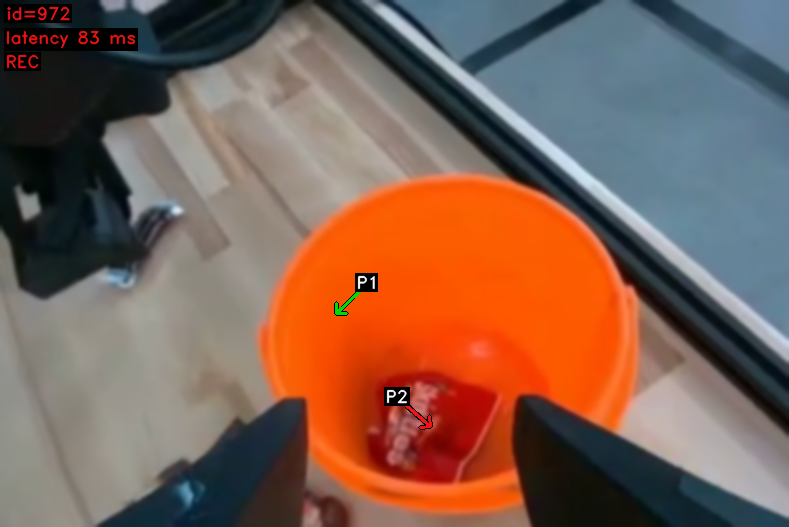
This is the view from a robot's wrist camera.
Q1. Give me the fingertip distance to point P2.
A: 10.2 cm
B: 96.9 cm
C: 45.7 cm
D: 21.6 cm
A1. D

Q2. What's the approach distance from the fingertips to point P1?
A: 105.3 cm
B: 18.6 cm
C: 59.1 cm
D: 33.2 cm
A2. B

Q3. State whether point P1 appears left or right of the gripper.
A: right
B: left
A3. B

